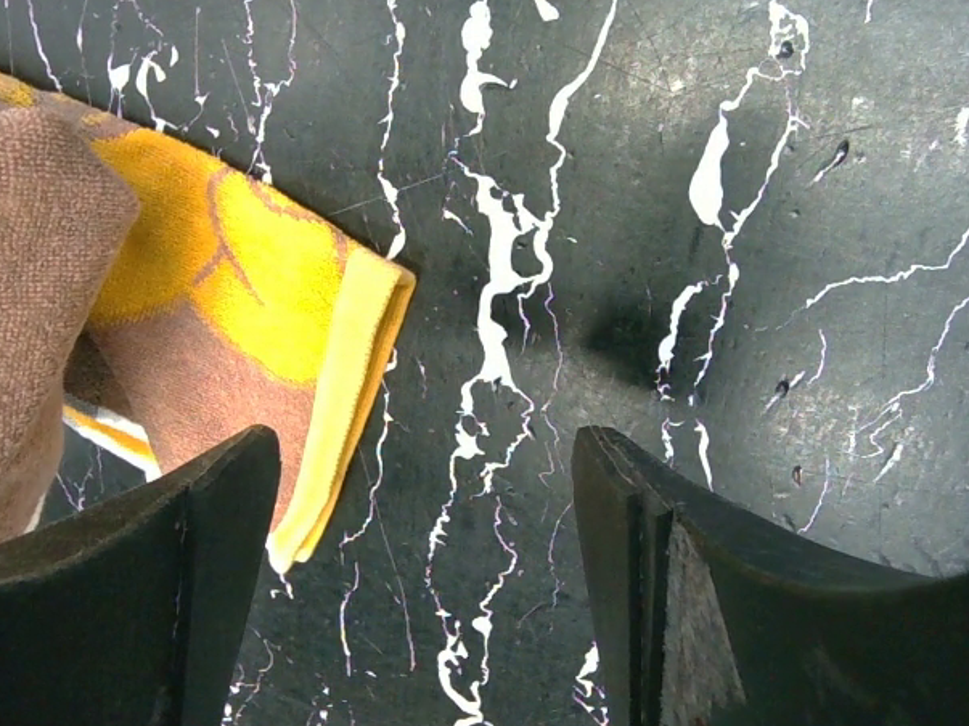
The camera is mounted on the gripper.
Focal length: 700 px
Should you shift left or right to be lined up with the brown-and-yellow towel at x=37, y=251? Left.
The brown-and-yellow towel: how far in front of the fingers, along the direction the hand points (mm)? 39 millimeters.
